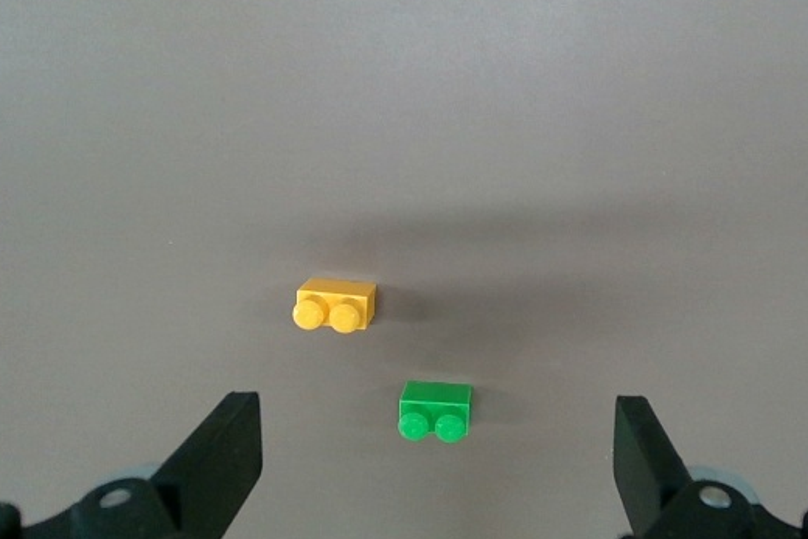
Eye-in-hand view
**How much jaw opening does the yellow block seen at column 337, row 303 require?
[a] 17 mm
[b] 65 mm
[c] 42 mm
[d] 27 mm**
b

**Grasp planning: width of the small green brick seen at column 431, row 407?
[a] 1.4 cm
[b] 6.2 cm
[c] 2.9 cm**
b

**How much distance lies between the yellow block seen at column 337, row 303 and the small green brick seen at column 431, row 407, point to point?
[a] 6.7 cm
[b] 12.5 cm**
b

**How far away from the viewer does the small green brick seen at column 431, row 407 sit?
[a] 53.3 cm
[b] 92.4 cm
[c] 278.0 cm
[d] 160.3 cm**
a

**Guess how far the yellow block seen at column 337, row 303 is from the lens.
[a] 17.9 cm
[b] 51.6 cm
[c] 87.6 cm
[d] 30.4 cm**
b

